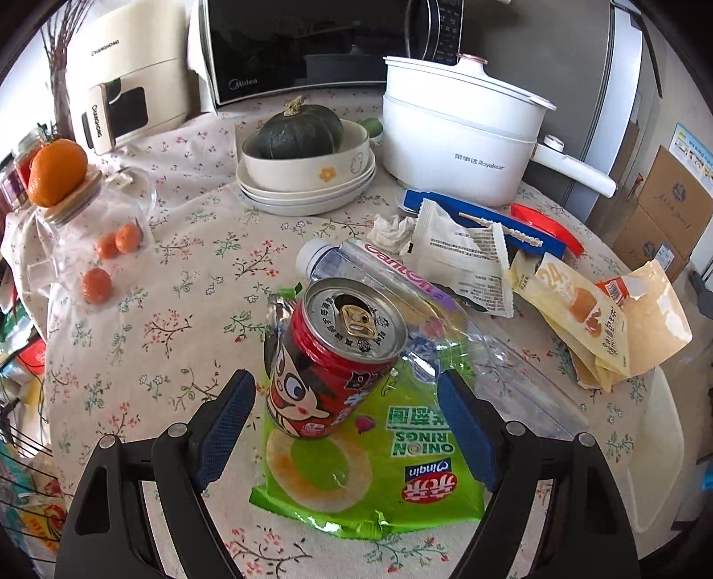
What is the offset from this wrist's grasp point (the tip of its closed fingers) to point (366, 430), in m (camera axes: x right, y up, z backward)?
(0.012, -0.047, -0.029)

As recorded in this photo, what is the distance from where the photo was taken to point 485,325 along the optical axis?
0.711 feet

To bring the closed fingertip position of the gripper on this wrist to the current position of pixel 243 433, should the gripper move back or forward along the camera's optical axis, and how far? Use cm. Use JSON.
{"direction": "forward", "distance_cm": 2.9}

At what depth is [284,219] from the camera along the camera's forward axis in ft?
0.98

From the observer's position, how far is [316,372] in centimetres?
10.7

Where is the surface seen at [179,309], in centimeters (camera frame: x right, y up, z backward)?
(-15.7, -0.9, -21.9)

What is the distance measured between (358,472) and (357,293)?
4.11 inches

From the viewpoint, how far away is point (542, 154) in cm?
29.3

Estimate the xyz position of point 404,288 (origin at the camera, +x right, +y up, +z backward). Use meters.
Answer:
(0.032, 0.007, -0.158)

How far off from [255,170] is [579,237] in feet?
1.57

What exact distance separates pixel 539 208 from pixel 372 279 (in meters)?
0.38

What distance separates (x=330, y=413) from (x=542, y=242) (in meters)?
0.25

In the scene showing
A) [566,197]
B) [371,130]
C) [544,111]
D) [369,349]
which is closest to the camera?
[369,349]

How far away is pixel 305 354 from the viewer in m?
0.11

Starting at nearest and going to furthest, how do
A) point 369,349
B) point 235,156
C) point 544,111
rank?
point 369,349 < point 544,111 < point 235,156

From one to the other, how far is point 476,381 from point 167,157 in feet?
1.61

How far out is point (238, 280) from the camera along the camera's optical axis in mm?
241

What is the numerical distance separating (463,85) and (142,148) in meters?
0.45

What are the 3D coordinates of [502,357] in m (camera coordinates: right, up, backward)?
(0.127, -0.047, -0.197)

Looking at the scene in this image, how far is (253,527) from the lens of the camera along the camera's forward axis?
0.392 feet

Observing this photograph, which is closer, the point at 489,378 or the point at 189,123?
the point at 489,378

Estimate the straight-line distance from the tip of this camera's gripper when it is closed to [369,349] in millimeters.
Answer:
31

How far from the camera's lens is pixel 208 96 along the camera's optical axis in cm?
31.8

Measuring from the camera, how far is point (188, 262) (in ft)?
0.84

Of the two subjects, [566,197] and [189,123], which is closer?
[189,123]

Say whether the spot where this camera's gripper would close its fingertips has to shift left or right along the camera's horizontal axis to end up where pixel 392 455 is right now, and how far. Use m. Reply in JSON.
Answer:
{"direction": "right", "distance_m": 0.027}
